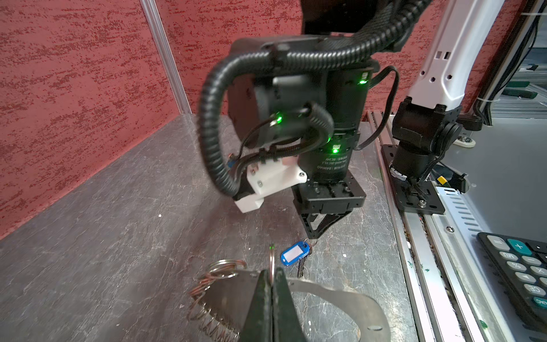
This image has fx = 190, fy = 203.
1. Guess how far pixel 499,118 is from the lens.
About 21.4 inches from the camera.
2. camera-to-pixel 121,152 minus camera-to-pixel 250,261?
Estimated 11.8 inches.
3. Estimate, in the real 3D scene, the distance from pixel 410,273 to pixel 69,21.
That's roughly 33.1 inches.
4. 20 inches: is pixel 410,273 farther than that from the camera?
No
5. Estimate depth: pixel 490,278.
Around 9.8 inches.
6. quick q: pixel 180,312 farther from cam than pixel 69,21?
No
